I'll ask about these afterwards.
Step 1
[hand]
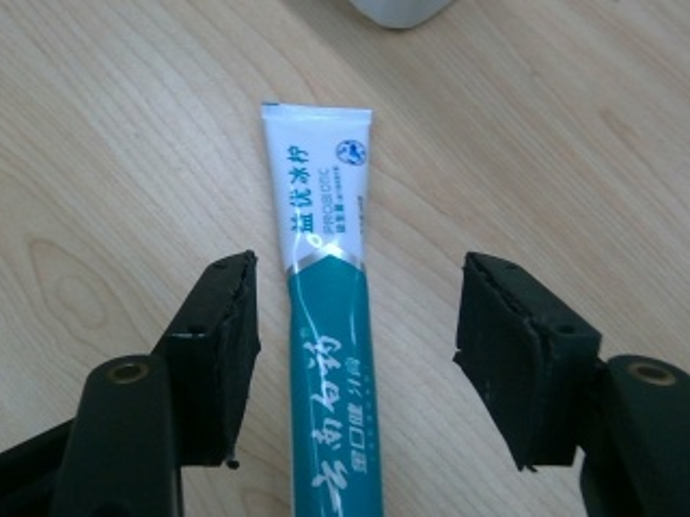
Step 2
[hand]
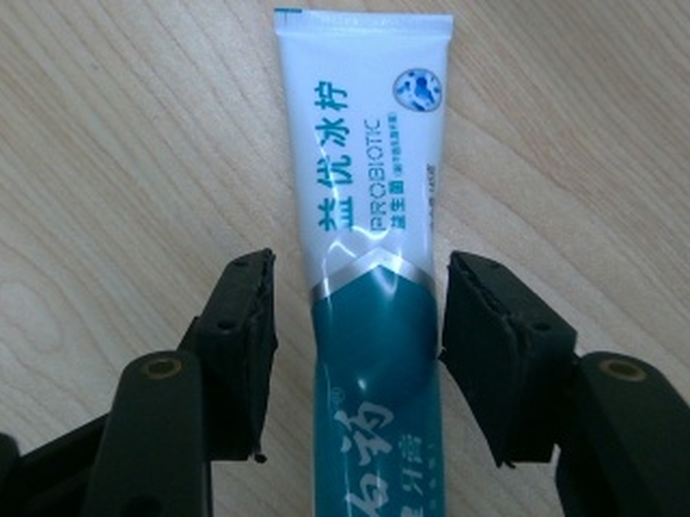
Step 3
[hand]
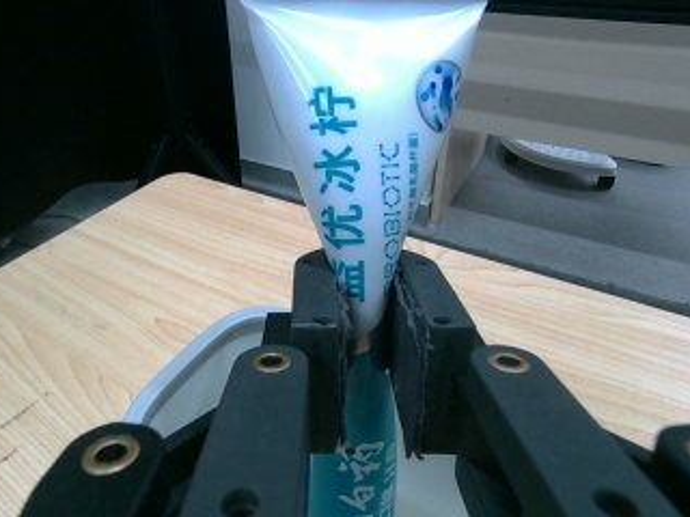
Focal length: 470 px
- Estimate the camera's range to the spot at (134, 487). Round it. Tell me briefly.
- 5 cm.
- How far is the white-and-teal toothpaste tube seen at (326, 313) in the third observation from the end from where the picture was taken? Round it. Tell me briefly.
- Roughly 16 cm.
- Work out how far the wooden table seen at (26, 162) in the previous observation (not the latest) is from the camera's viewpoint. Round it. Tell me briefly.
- 13 cm from the camera.
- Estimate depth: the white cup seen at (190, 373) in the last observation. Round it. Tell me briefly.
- I'd estimate 16 cm.
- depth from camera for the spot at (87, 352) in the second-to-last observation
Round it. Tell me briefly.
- Estimated at 12 cm.
